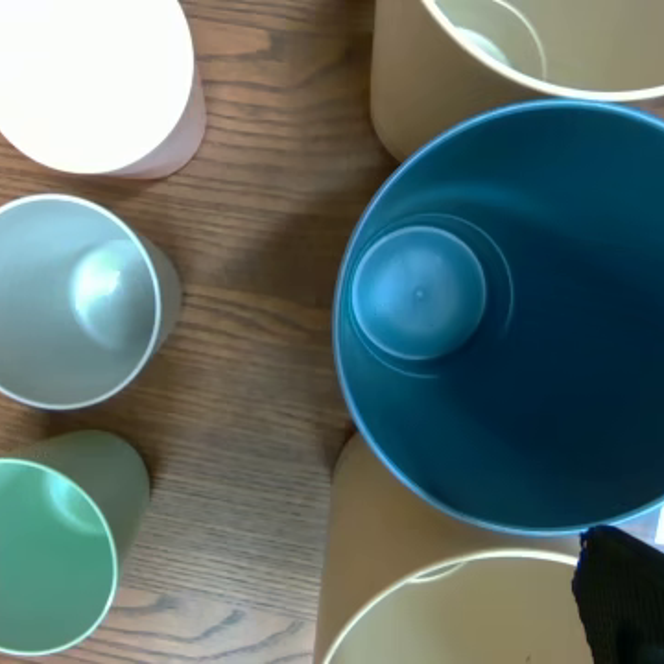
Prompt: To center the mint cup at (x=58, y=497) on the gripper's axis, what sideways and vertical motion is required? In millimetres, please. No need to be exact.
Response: left 117 mm and down 136 mm

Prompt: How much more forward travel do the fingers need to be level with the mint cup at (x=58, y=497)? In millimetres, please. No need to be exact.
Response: about 165 mm

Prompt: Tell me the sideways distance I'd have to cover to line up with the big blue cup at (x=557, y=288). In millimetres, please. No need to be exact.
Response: right 97 mm

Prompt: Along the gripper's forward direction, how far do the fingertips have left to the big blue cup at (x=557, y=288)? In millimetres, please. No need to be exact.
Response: about 129 mm

